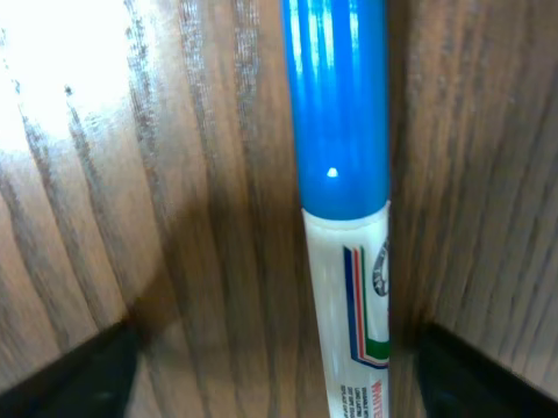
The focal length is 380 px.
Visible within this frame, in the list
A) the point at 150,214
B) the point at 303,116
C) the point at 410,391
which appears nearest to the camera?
the point at 303,116

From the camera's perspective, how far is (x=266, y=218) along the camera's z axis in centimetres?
7.9

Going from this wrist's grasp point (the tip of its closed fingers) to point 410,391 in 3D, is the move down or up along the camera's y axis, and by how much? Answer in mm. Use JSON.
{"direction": "down", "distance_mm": 19}

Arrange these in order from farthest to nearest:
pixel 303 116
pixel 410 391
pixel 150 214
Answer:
pixel 410 391 → pixel 150 214 → pixel 303 116

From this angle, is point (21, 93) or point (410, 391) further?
point (410, 391)

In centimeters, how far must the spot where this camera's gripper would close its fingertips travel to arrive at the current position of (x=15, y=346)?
6.8

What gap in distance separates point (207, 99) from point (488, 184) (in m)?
0.06

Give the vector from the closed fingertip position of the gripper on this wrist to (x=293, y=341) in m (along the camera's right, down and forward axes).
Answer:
(0.006, 0.000, 0.002)

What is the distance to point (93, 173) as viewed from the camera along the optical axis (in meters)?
0.07

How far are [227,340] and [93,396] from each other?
0.03 meters

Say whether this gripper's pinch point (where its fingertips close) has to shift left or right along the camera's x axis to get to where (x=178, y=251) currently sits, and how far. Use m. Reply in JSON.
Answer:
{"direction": "left", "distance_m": 0.020}

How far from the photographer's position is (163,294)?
8.9cm

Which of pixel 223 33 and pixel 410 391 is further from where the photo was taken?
pixel 410 391

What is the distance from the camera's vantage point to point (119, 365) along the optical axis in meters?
0.08

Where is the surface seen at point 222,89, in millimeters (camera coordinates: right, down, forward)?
(-10, -21, 67)

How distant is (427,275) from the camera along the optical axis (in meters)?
0.09

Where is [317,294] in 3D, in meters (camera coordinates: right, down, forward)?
(0.008, 0.017, 0.074)

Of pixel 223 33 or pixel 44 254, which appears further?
pixel 44 254

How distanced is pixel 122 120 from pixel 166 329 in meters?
0.05

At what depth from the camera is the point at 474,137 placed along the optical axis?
72 mm

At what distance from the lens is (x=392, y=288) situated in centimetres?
8.9

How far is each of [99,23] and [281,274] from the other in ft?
0.20

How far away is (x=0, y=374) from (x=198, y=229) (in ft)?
0.26

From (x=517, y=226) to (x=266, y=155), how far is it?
5.6 cm

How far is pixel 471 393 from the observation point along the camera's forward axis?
0.233 ft

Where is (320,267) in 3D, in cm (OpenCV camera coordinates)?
(0.8, 1.1, 7.0)

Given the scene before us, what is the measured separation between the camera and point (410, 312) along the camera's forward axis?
93 mm
